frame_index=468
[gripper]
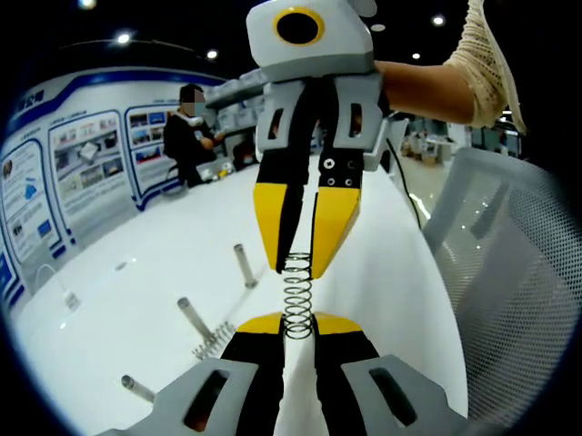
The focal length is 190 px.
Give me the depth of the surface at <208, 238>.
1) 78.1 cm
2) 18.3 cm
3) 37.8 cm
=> 3) 37.8 cm
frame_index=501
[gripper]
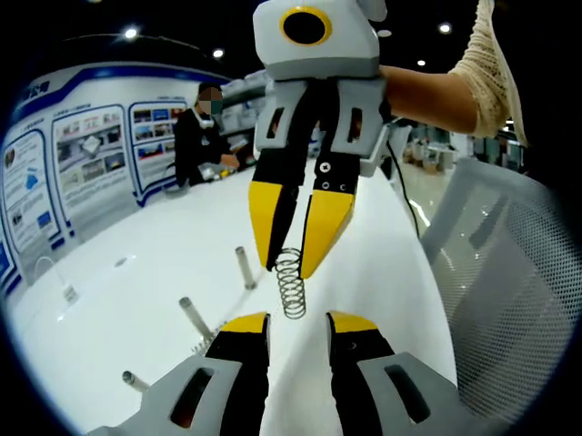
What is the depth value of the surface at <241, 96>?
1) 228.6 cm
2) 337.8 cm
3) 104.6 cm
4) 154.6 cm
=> 1) 228.6 cm
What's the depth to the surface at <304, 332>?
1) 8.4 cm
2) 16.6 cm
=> 2) 16.6 cm
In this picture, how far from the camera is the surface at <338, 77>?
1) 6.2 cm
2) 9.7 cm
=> 2) 9.7 cm
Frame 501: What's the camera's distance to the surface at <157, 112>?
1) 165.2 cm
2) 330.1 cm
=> 1) 165.2 cm
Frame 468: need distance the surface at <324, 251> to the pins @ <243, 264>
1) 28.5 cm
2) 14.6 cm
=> 2) 14.6 cm
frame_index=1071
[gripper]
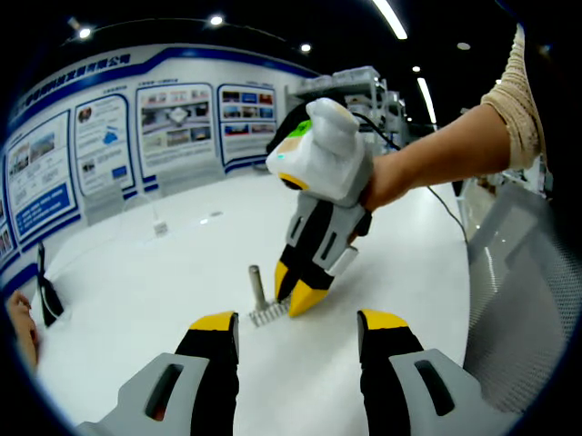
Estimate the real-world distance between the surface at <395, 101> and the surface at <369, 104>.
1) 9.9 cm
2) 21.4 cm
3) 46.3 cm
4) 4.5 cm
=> 3) 46.3 cm
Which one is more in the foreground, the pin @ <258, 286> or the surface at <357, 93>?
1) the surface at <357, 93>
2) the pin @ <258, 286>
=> 2) the pin @ <258, 286>
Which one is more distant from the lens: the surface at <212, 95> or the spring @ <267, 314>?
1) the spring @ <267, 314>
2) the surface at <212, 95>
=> 2) the surface at <212, 95>
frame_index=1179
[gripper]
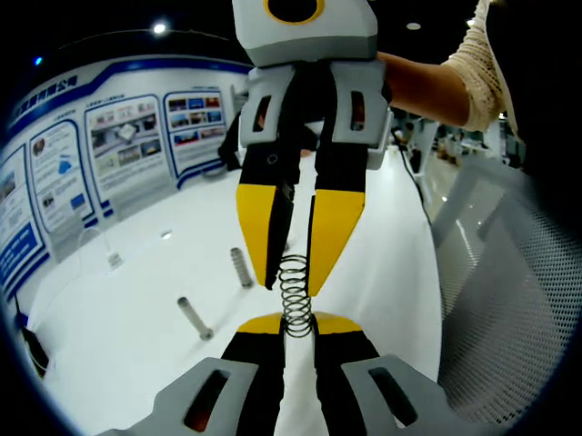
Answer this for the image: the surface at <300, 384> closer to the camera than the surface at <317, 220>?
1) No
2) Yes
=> 1) No
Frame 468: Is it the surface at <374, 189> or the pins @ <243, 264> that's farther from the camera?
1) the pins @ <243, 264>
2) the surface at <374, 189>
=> 2) the surface at <374, 189>
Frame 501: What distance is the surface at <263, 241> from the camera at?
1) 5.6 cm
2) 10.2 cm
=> 2) 10.2 cm
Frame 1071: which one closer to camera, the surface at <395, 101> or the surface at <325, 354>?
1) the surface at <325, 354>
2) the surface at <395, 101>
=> 1) the surface at <325, 354>
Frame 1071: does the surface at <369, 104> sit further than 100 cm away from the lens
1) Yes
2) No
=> 1) Yes
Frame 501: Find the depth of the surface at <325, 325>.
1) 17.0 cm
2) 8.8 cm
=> 1) 17.0 cm
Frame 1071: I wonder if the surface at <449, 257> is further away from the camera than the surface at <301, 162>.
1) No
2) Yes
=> 2) Yes
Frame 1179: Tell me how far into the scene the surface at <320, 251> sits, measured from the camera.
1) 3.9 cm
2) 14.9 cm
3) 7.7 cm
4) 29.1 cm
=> 3) 7.7 cm
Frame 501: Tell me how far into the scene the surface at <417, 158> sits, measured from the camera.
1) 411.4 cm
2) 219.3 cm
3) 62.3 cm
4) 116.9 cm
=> 1) 411.4 cm
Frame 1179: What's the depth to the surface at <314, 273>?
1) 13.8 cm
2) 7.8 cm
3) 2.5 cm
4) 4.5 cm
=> 2) 7.8 cm
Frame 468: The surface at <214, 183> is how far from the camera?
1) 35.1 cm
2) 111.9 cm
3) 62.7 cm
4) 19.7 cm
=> 2) 111.9 cm
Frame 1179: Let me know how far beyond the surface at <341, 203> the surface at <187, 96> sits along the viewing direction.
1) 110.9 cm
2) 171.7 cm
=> 2) 171.7 cm
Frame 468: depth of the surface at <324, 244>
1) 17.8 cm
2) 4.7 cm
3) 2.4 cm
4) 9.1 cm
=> 4) 9.1 cm
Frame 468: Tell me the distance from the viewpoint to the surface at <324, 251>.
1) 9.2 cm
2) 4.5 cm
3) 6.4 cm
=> 1) 9.2 cm
